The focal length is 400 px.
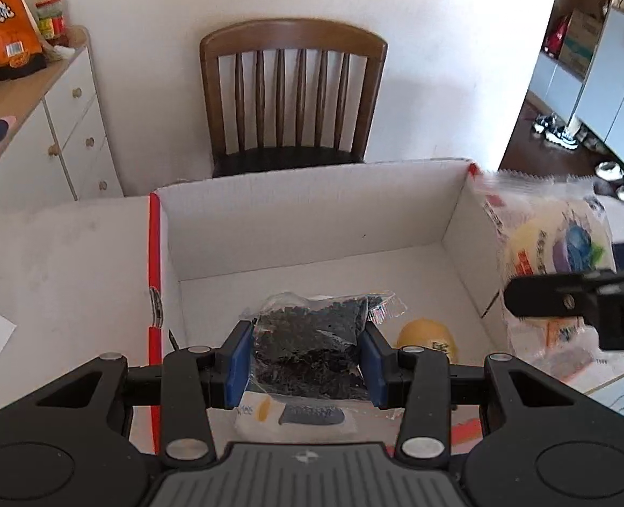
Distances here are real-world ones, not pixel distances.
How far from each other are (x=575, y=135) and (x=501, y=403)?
9.379 ft

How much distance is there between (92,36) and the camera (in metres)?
0.775

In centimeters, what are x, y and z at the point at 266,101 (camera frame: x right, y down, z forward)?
(-11.8, -39.7, 99.5)

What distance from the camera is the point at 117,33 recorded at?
0.791 meters

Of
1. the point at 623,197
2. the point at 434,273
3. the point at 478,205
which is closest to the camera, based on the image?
the point at 478,205

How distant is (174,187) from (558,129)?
2.597m

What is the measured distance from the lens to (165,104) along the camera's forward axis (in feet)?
3.179

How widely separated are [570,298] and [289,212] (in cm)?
24.2

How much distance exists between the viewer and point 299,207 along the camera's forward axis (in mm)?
331

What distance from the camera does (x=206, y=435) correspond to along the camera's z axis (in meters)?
0.066

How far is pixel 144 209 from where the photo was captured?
423 millimetres

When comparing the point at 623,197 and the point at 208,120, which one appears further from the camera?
the point at 623,197

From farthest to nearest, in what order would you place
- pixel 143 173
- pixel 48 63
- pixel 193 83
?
1. pixel 143 173
2. pixel 193 83
3. pixel 48 63

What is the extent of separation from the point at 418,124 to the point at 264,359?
115.7 cm

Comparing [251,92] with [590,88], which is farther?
[590,88]

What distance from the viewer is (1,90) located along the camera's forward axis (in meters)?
0.587

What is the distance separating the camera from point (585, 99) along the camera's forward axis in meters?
2.001

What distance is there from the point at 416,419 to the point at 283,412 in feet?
0.653

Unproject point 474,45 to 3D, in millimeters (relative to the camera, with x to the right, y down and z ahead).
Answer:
(470, -586, 970)

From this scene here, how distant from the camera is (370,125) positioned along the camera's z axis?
1.032m

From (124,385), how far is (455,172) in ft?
1.076

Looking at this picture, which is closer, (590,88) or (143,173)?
(143,173)

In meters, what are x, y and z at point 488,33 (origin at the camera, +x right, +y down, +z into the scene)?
(0.511, -0.622, 0.942)
